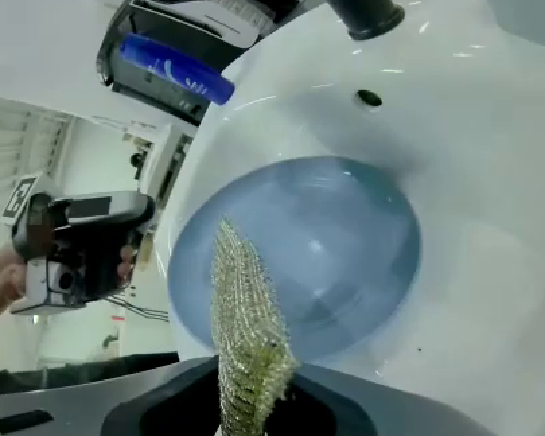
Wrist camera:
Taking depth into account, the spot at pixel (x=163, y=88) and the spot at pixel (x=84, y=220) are 137.4 centimeters apart.
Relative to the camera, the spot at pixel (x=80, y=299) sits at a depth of 14.8 centimeters.
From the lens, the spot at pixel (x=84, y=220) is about 13.4 centimeters away.
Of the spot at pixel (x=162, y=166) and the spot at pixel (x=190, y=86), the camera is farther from the spot at pixel (x=162, y=166).
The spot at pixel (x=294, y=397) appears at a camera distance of 5.7 centimeters.
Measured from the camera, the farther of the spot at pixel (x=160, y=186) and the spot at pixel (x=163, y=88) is the spot at pixel (x=163, y=88).
